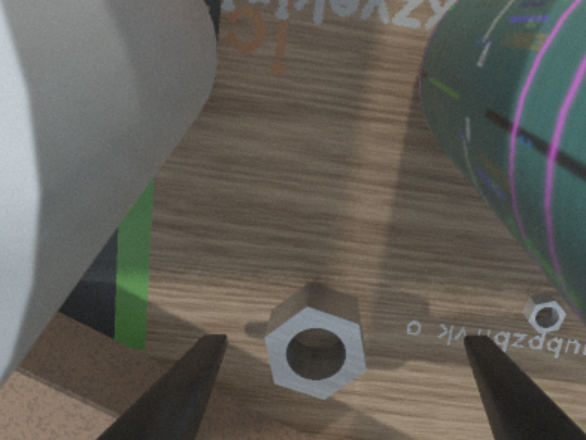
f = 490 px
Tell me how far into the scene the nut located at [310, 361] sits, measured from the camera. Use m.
0.151 m.

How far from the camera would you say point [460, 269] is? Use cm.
14.3 cm.

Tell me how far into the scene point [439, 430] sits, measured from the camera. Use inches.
6.5 in.

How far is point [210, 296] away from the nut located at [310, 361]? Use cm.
3.5 cm.

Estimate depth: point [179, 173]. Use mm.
140 mm.

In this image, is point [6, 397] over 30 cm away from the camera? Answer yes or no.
No.

